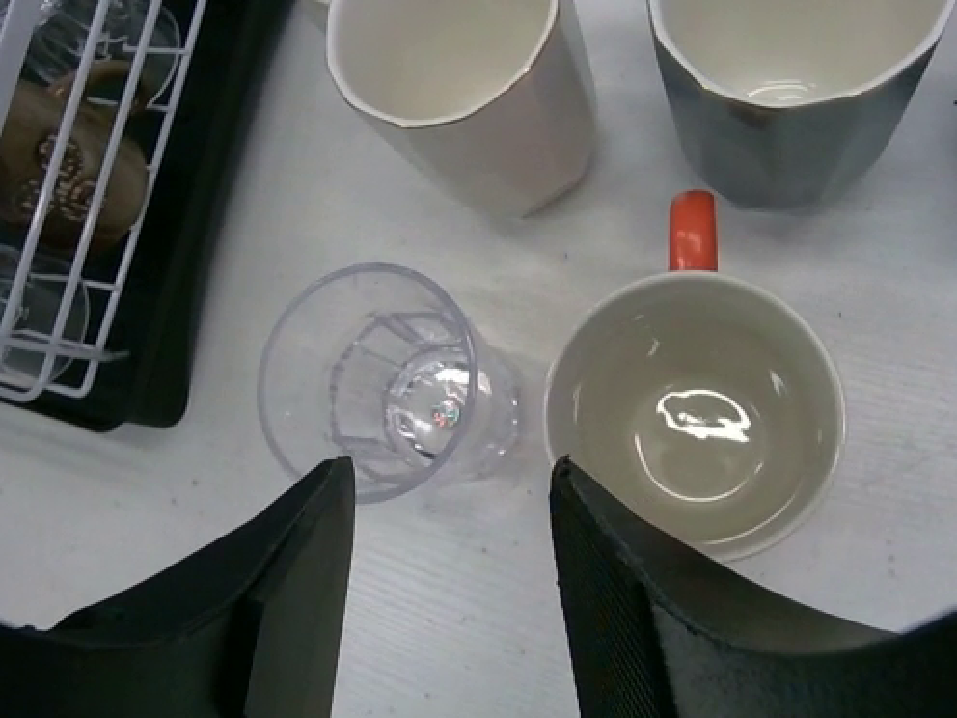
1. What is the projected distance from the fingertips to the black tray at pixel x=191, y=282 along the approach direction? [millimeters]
187 mm
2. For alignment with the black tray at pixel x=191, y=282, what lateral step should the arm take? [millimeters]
Left 127 mm
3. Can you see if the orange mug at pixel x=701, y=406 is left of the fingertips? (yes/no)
No
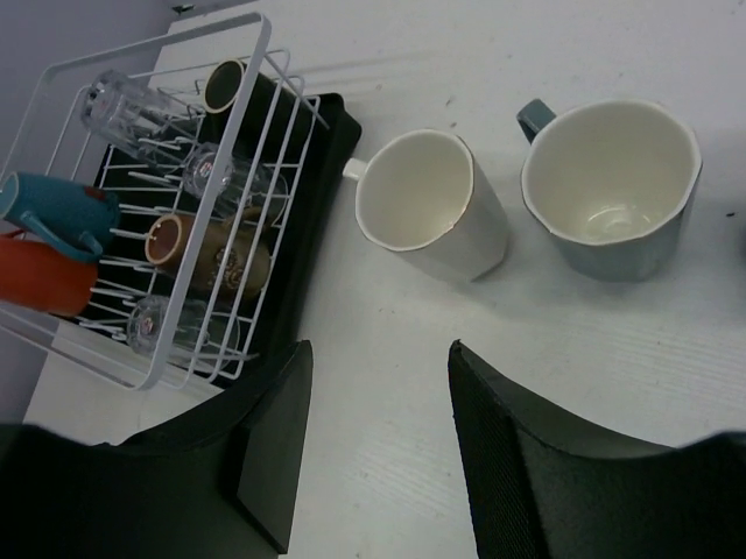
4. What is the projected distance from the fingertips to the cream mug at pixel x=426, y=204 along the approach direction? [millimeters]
170 mm
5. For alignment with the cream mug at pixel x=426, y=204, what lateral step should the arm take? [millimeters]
Right 32 mm
